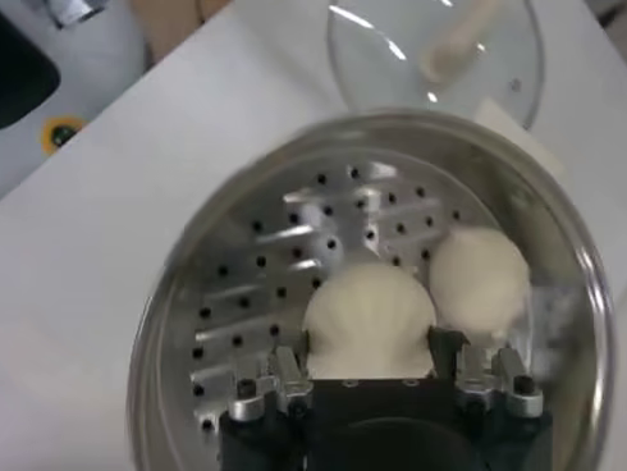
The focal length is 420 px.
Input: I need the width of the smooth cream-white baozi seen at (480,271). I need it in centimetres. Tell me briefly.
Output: The physical width of the smooth cream-white baozi seen at (480,271) comes out to 6.6 cm.
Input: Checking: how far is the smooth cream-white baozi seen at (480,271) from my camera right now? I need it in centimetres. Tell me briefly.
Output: The camera sees the smooth cream-white baozi seen at (480,271) at a depth of 28.2 cm.
